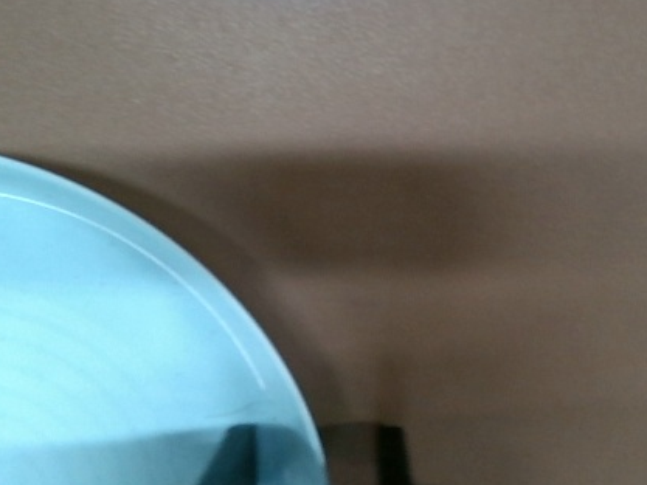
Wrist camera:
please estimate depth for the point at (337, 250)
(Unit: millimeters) It's roughly 143mm from the lens.
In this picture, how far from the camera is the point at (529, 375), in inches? That's 5.8in.
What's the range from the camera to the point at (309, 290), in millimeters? Somewhere near 146mm.
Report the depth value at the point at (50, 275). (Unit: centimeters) Somewhere near 13.8cm.
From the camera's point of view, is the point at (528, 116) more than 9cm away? yep
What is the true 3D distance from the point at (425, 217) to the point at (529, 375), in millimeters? roughly 49mm
